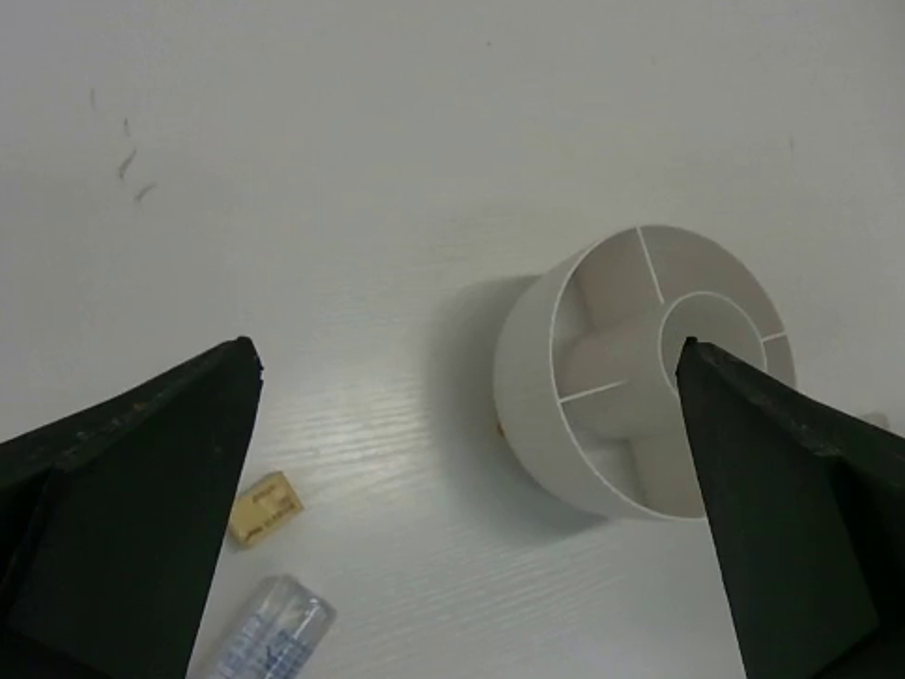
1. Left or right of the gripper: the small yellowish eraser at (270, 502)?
left
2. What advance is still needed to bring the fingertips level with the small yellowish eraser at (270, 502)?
2.3 inches
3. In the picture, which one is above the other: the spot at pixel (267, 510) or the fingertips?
the fingertips
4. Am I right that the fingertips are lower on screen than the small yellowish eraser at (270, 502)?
no
